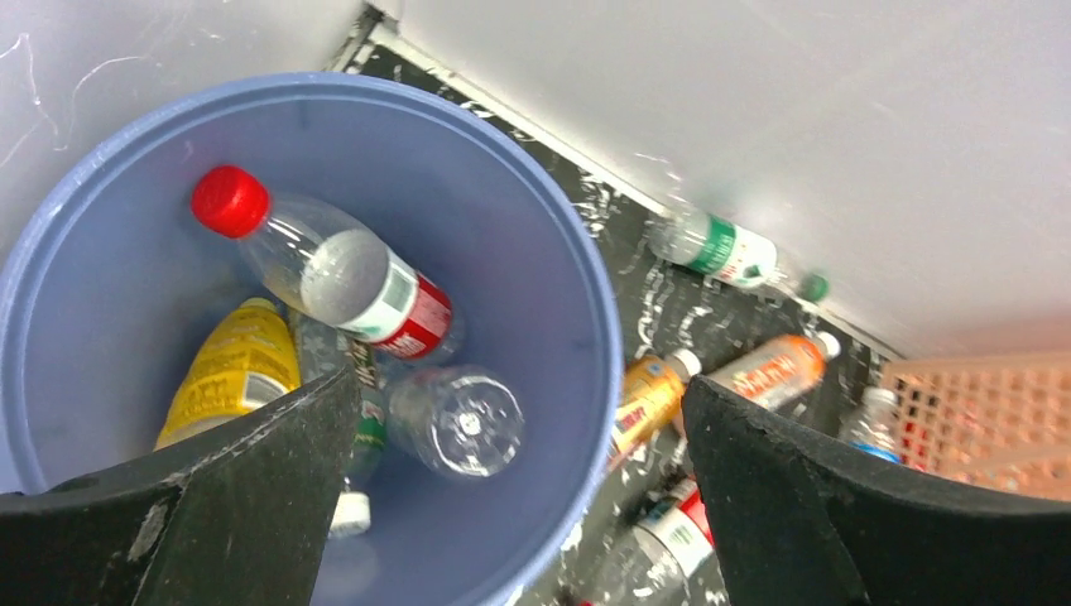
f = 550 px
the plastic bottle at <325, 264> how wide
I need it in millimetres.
around 62 millimetres

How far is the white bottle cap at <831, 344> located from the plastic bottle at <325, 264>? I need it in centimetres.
around 57.0 centimetres

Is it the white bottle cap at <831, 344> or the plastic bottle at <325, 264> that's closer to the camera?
the plastic bottle

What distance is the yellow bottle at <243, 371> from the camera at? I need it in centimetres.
around 28.9 centimetres

